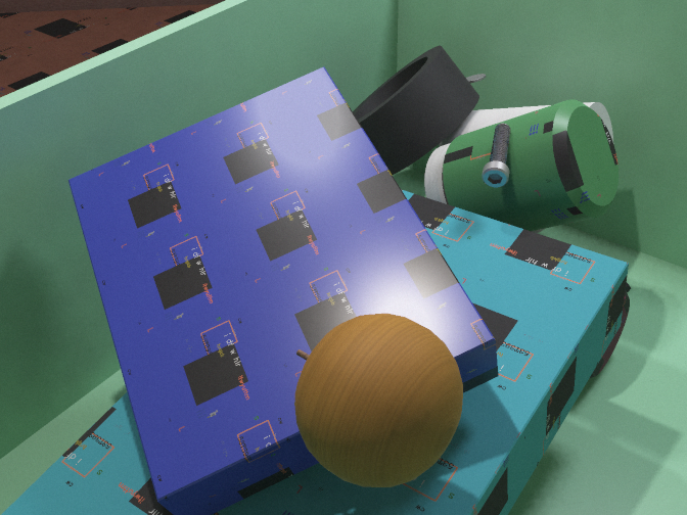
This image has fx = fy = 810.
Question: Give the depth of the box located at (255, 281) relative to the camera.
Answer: 15.4 in

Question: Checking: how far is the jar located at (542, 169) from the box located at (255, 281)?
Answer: 7.7 in

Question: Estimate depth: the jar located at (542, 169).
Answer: 19.0 in

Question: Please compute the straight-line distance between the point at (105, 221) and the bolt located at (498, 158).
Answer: 8.9 in

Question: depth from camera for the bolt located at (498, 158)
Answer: 18.8 in

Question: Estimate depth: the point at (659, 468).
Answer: 19.7 in

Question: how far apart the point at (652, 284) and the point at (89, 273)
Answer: 16.7 in

